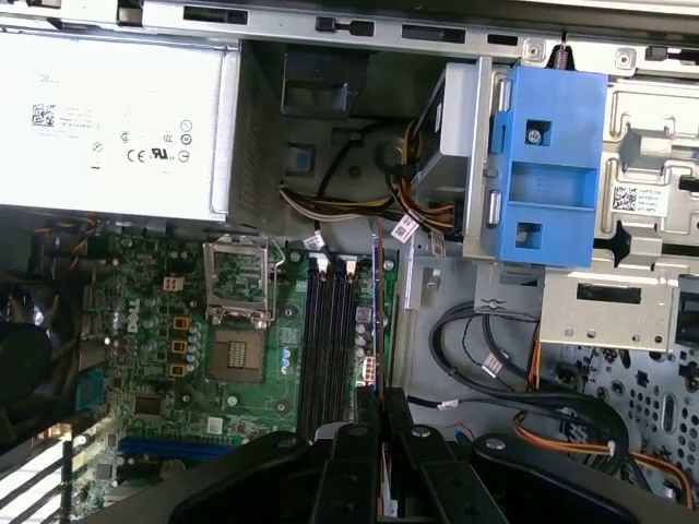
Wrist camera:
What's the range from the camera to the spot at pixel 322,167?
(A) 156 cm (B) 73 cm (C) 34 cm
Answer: (C) 34 cm
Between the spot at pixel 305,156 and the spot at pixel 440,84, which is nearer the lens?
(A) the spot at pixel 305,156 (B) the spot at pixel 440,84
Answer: (B) the spot at pixel 440,84
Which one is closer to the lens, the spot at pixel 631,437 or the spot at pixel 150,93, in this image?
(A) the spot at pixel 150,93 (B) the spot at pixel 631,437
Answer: (A) the spot at pixel 150,93
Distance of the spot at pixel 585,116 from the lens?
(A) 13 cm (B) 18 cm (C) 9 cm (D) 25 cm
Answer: (B) 18 cm
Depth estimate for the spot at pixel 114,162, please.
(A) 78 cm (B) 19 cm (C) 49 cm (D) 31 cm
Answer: (B) 19 cm
